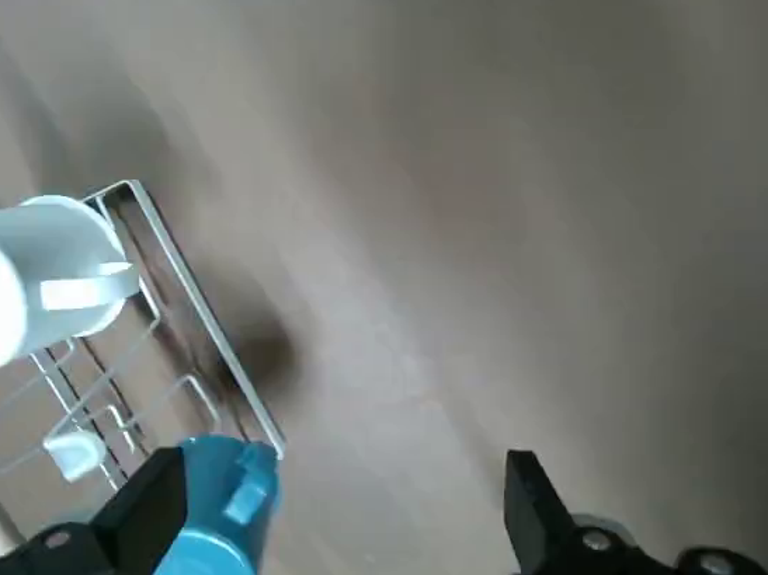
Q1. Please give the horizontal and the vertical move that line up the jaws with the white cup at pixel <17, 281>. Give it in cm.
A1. left: 13.9 centimetres and up: 4.3 centimetres

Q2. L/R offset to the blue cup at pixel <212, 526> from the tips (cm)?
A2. left: 6.8 centimetres

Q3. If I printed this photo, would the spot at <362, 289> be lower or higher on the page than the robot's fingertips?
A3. higher

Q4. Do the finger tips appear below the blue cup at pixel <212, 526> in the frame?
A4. nope

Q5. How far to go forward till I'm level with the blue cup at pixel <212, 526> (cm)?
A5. 8.2 centimetres

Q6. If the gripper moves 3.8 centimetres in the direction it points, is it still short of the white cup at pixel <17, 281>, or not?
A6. yep

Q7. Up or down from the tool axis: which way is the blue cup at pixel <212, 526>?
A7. down

